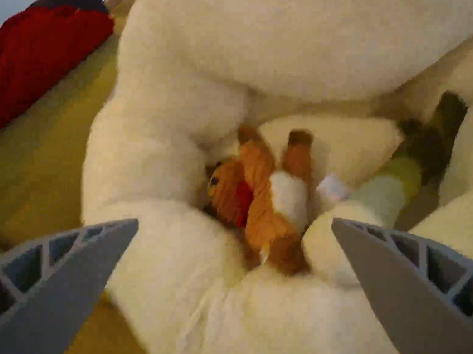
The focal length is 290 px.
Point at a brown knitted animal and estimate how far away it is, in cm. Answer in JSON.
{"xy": [272, 216], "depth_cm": 25.2}
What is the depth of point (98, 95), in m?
0.64
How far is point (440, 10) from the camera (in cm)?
22.6
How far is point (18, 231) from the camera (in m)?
0.50
